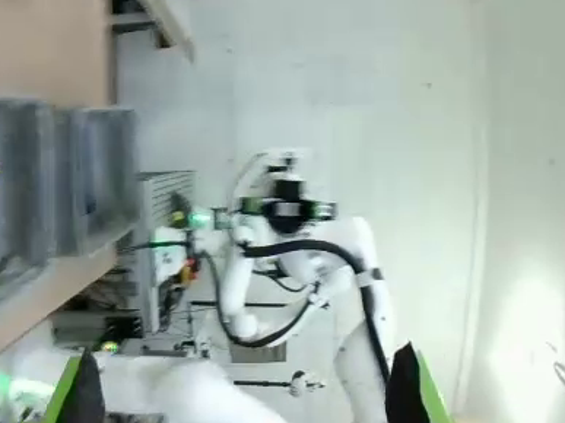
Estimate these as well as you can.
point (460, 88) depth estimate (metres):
3.4
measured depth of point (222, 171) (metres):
3.5
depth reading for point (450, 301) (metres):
3.6
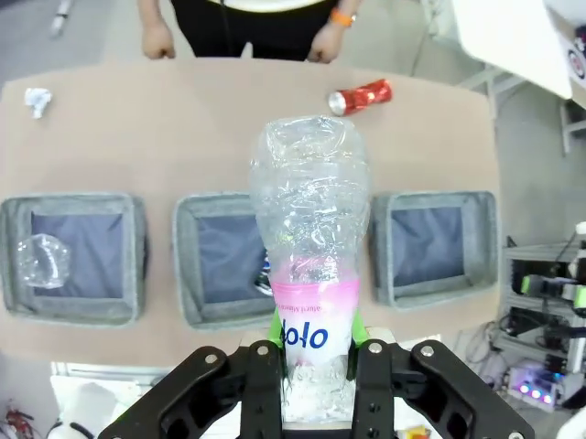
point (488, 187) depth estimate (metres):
0.7
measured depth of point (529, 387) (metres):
1.8
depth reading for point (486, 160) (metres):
0.7
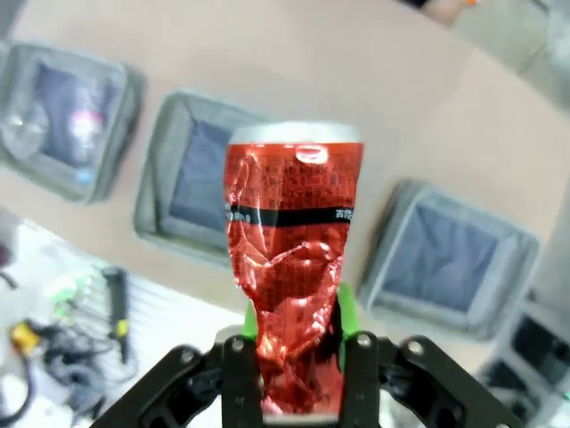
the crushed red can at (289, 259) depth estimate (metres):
0.1
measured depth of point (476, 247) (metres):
0.5
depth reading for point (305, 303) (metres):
0.1
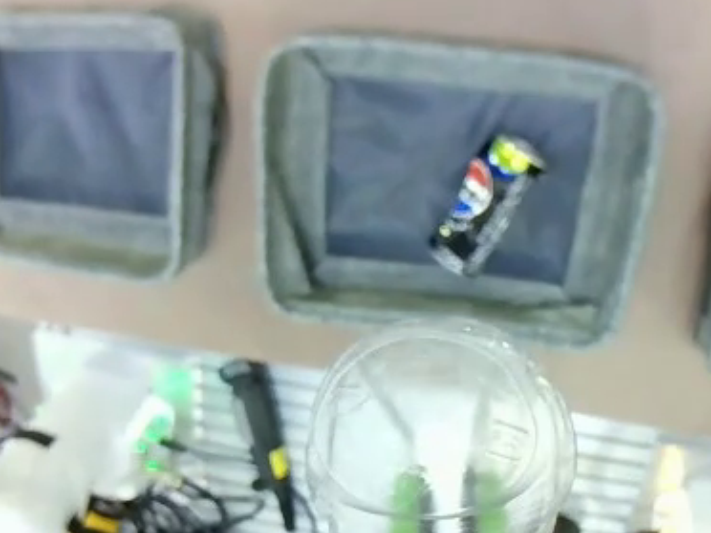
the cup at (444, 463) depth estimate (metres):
0.1
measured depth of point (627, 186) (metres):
0.5
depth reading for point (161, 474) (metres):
0.9
